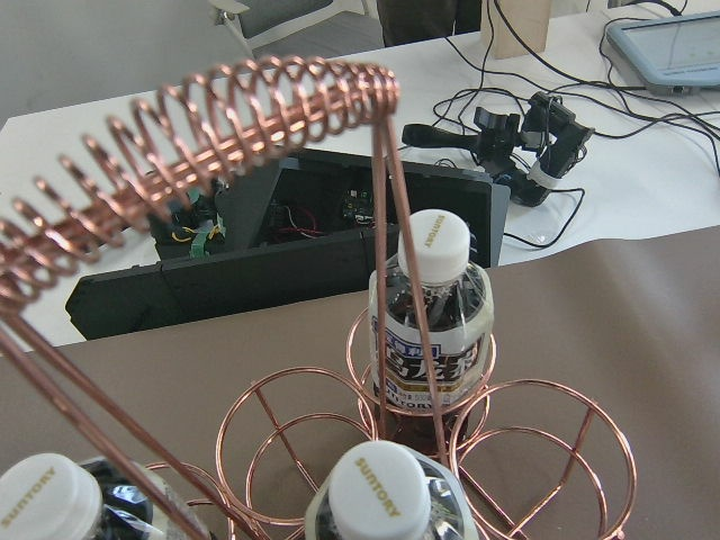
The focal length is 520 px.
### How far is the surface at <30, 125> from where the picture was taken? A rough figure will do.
Around 99 cm.

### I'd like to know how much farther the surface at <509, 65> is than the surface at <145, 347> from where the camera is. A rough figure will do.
The surface at <509, 65> is 46 cm farther back.

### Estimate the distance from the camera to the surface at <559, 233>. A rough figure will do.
Approximately 65 cm.

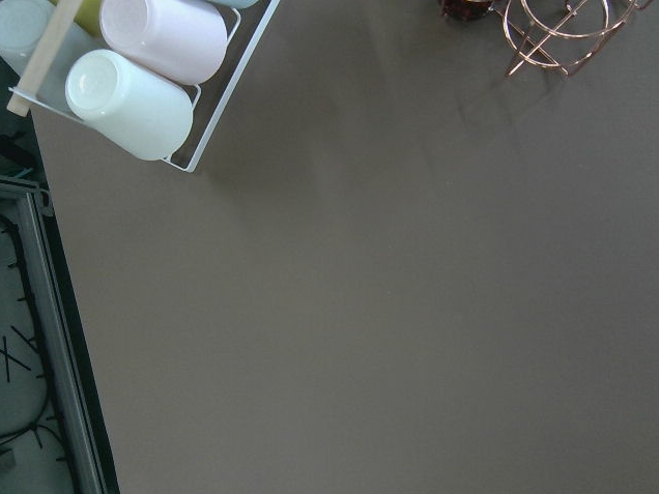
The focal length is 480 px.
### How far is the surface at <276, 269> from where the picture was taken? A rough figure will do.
Around 51 cm.

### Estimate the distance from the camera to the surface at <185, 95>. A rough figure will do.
Approximately 43 cm.

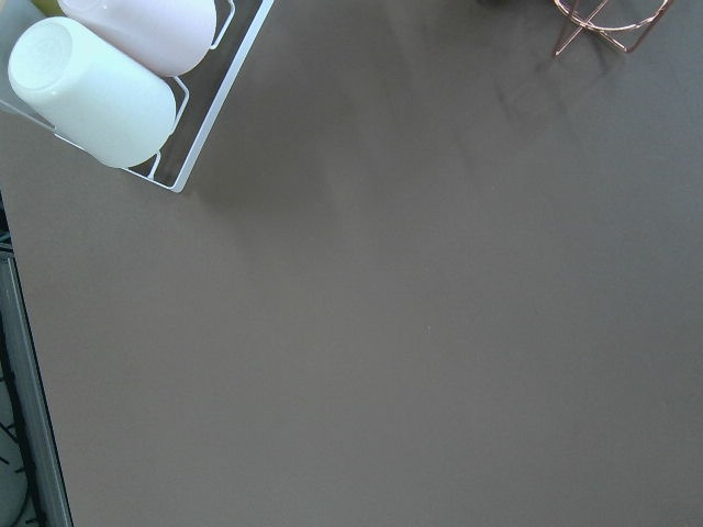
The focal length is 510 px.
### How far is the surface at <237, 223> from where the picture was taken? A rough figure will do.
Around 44 cm.

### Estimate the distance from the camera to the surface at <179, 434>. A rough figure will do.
Approximately 43 cm.

